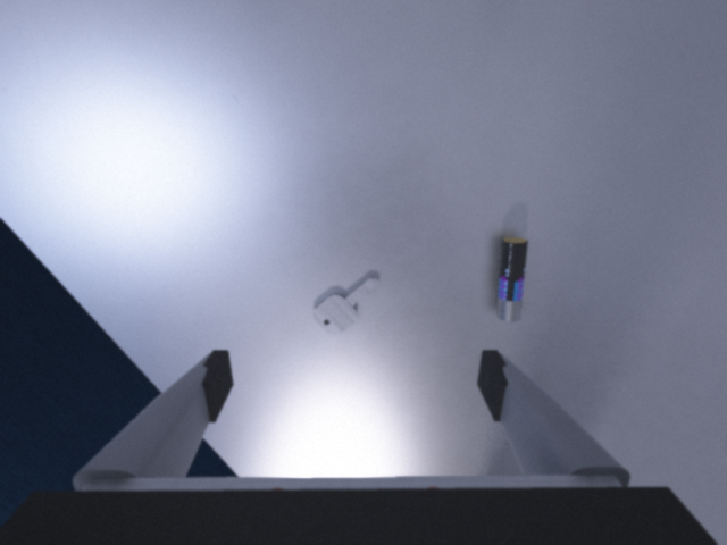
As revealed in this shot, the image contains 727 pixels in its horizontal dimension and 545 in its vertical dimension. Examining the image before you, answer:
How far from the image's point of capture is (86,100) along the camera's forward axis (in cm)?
19.0

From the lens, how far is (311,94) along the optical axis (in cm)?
19.1

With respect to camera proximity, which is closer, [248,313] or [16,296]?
[248,313]

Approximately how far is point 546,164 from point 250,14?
0.568ft

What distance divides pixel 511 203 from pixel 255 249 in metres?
0.154

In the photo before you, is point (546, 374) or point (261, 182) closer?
point (261, 182)

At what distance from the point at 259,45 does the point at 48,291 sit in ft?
1.699

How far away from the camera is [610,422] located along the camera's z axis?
0.269m

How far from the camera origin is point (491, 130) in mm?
199

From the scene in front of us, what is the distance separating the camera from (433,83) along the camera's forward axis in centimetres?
19.0

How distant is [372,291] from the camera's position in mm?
230

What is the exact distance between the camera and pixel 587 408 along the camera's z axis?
10.41 inches

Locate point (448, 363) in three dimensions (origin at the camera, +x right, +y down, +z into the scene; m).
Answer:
(0.058, 0.062, 0.249)

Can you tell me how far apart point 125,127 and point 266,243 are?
0.309 ft

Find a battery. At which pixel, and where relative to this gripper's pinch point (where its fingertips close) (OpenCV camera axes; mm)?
[511, 278], offset (90, -33, 72)

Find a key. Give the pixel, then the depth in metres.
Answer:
(341,308), 0.230 metres

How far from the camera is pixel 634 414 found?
0.267 meters

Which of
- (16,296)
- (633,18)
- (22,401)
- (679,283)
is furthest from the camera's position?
(16,296)

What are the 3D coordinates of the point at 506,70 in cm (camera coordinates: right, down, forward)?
(7.4, -10.4, 18.9)
